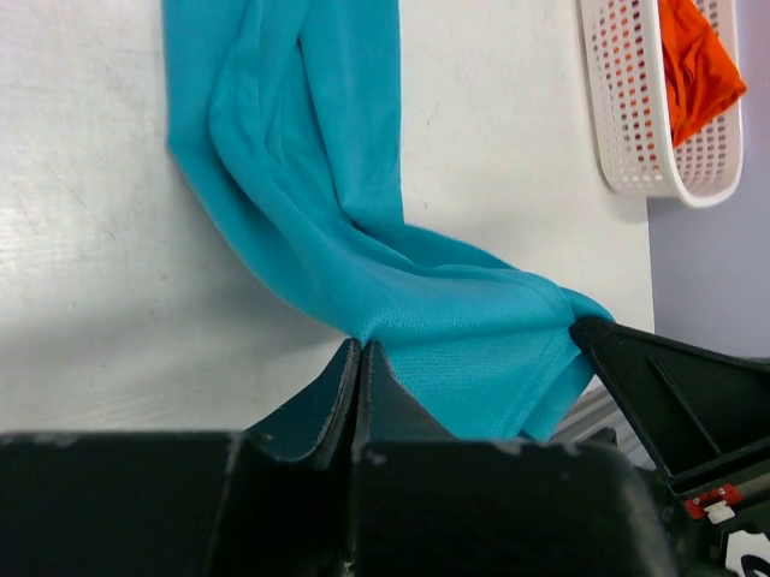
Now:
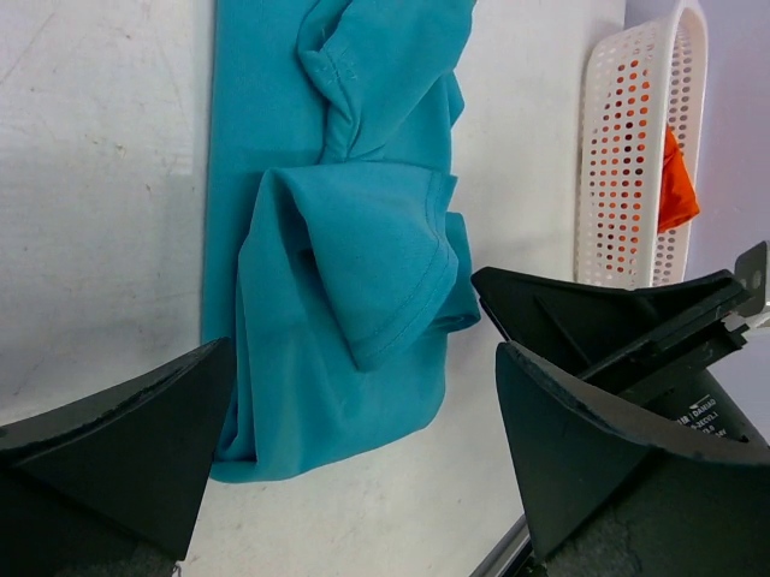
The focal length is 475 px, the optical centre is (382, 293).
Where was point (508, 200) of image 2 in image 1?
[487, 60]
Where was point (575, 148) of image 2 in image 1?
[575, 30]
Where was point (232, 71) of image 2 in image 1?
out of view
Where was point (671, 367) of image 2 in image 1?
moved
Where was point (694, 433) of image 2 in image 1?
on the gripper
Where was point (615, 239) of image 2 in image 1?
[626, 107]
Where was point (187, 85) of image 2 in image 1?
out of view
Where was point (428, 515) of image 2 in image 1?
hidden
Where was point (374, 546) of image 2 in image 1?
hidden
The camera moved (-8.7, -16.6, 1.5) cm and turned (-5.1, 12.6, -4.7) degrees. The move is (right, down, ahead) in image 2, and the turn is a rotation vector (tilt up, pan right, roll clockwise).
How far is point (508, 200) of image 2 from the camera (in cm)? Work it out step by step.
Match in image 1: (487, 60)
Lens distortion: small
Corrected for the turn = (487, 60) rotated by (5.1, -12.6, 4.7) degrees = (404, 18)
Parallax in y = 18 - 200 = -182 px
Pixels from centre = 18 - 293 = -275 px
Depth = (focal length * move down - pixels from centre * move ahead) / parallax = (475 * (-16.6) - (-275) * 1.5) / (-182) = (-7885 - (-412.5)) / (-182) = -7472.5 / (-182) = 41.1 cm
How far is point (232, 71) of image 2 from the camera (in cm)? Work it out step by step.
Match in image 1: out of view, so can't triangulate
Depth by eye ≈ 18.7 cm
